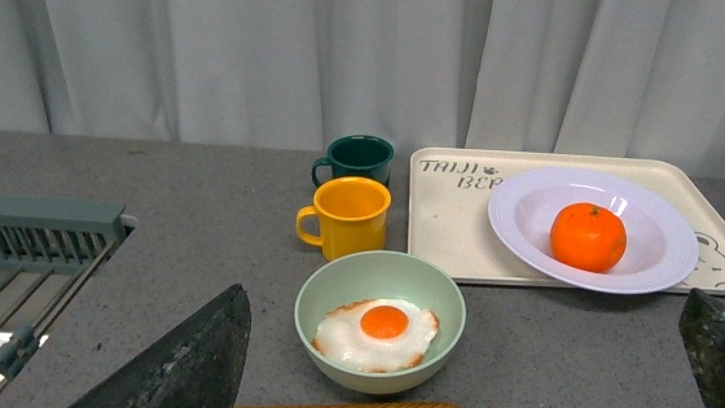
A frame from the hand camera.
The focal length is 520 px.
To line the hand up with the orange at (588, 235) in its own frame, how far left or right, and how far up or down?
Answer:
Right 16.3 centimeters, down 21.0 centimeters
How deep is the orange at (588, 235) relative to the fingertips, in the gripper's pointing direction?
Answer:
35.0 centimeters
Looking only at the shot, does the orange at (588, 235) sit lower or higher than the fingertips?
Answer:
Higher
